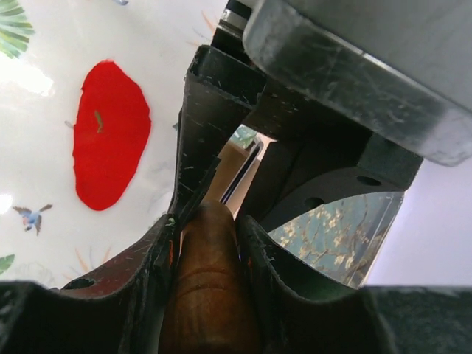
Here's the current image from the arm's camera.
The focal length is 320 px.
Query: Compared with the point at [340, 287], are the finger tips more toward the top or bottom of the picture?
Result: top
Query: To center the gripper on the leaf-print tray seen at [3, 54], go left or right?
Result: left
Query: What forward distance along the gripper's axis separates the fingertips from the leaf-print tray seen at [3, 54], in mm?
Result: 168 millimeters
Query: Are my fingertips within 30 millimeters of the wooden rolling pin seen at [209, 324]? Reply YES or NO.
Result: NO
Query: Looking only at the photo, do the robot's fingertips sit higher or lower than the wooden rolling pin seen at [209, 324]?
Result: higher
